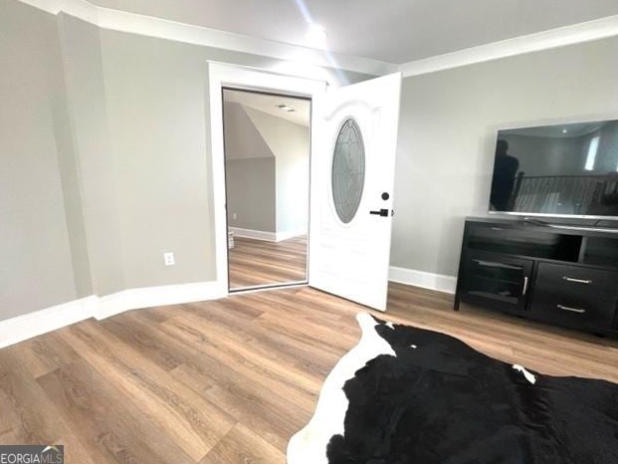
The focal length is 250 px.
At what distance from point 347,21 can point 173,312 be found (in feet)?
9.16

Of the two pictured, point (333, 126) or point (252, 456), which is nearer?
point (252, 456)

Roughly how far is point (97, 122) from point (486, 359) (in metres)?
3.29

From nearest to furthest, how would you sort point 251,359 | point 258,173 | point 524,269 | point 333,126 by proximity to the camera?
point 251,359, point 524,269, point 333,126, point 258,173

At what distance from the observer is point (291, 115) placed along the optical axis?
4.31 metres

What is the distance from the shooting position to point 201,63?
218 centimetres

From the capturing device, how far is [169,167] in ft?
7.39

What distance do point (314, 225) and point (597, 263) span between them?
2238 mm

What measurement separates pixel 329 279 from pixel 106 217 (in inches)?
81.3

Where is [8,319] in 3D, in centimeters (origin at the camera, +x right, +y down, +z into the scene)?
(-209, 60, 179)

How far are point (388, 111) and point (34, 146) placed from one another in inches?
103

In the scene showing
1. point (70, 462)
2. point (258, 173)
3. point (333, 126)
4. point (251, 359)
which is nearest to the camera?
point (70, 462)

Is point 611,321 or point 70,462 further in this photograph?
point 611,321

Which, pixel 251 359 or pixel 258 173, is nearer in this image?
pixel 251 359

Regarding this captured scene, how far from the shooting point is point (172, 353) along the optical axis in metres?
1.72

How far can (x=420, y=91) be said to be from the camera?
107 inches

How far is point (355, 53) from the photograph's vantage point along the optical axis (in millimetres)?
2484

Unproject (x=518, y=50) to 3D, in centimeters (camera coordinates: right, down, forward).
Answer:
(183, -158, 219)

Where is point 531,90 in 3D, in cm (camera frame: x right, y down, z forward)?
(196, -125, 221)

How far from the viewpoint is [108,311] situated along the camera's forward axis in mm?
2173

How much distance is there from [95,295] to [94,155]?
45.0 inches

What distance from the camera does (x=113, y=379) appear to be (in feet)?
4.90

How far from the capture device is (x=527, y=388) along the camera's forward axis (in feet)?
4.64
